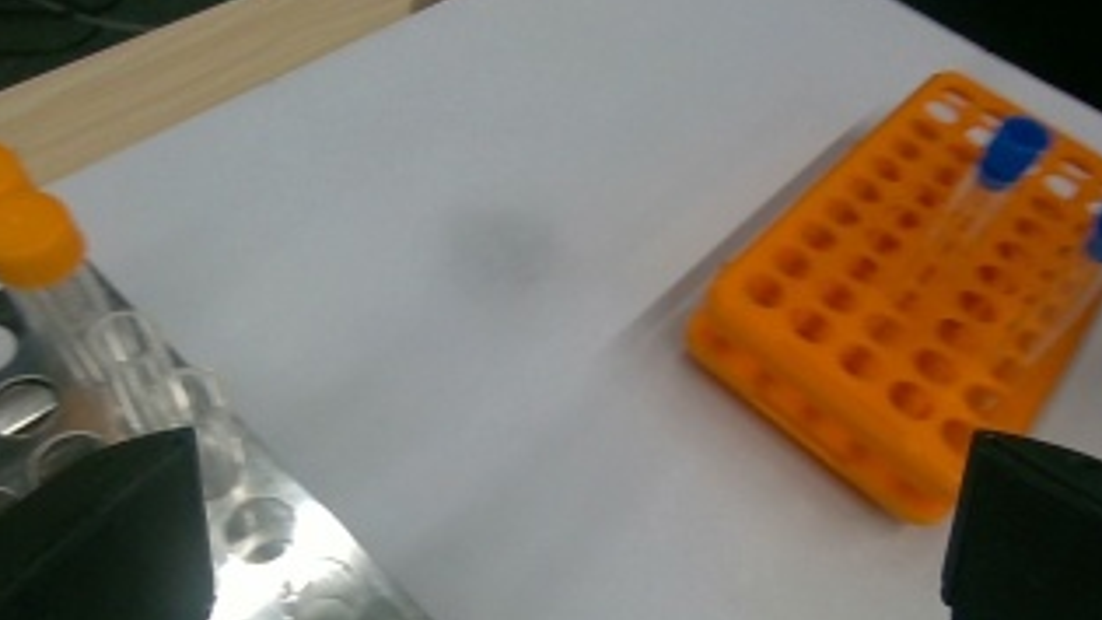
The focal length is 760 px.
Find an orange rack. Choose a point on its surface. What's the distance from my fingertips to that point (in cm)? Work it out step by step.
Where the fingertips would meet: at (576, 446), depth ≈ 11.2 cm
Orange rack: at (879, 376), depth ≈ 28.2 cm
Forward = object depth − fingertip depth = 28.2 − 11.2 = 17.0 cm
Right of the fingertips ≈ 13.0 cm
Down from the fingertips ≈ -1.6 cm
Straight-line distance = √(forward² + right² + down²) = √(17.0² + 13.0² + (-1.6)²) = 21.5 cm
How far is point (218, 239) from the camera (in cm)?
33.2
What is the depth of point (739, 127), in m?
0.43
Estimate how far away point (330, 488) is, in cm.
27.9
